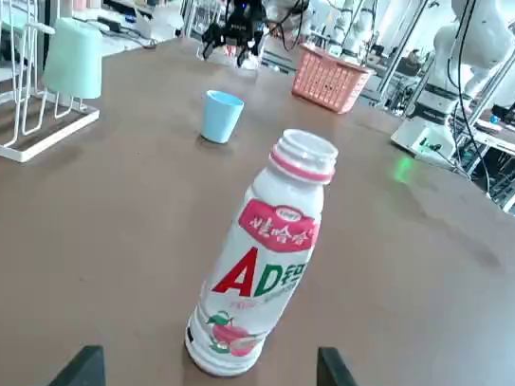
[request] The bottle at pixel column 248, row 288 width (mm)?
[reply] Somewhere near 58 mm.
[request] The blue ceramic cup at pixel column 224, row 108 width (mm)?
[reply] Somewhere near 65 mm.
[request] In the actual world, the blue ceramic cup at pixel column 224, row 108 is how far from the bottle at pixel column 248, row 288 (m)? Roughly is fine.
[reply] Straight line: 0.52 m.
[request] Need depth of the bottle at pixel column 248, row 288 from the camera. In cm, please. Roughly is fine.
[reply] Estimated at 25 cm.
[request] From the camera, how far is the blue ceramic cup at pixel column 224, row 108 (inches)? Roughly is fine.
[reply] Roughly 27 in.
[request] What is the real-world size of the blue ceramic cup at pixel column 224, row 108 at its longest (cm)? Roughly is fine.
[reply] Somewhere around 10 cm.
